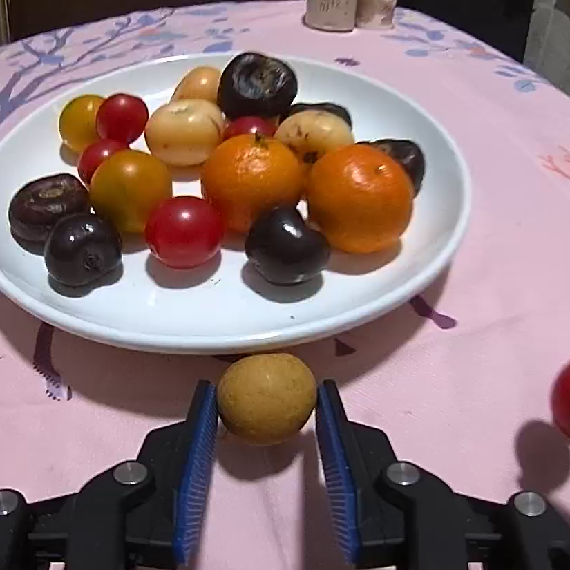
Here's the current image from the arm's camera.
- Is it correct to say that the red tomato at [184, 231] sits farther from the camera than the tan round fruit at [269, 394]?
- Yes
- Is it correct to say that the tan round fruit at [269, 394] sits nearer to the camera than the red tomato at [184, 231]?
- Yes
